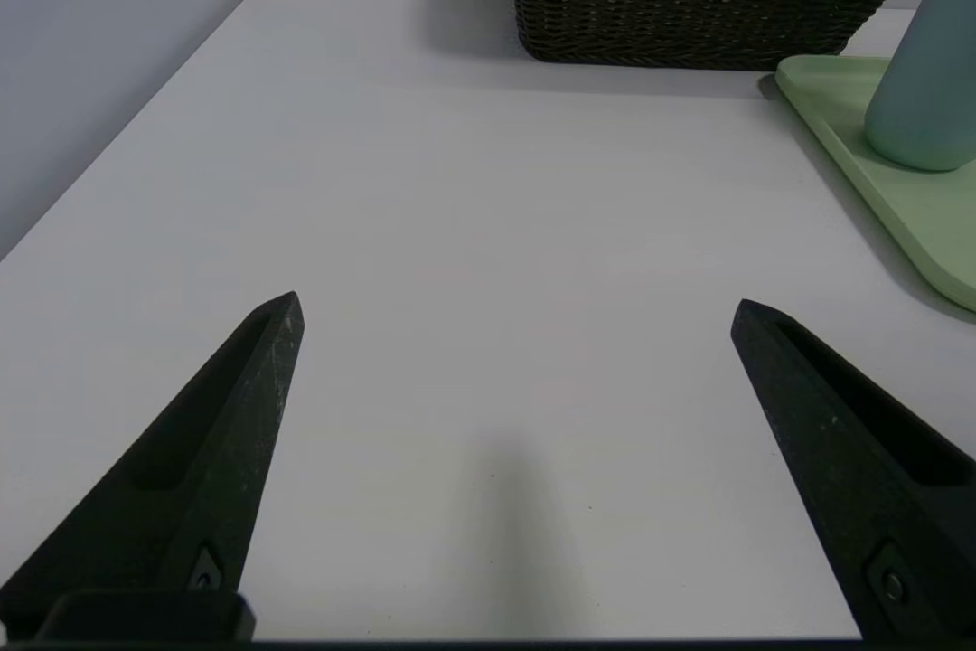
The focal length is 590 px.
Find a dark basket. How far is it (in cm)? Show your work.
Location: (727, 34)
Opposite edges: (519, 35), (851, 35)
Apparent size = 851 − 519 = 332 px
Physical size ≈ 23.7 cm
Depth = focal length × physical size ÷ apparent size = 590 × 23.7 ÷ 332 = 42.1 cm
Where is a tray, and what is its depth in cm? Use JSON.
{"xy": [963, 215], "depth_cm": 30.4}
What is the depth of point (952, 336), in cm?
24.6
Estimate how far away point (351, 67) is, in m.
0.427
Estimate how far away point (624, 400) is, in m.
0.220
